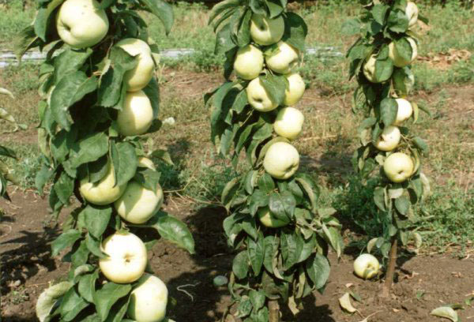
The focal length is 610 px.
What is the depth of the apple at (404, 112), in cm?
315.4
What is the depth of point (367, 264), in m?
3.56
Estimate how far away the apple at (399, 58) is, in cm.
304.3
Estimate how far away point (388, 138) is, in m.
3.22
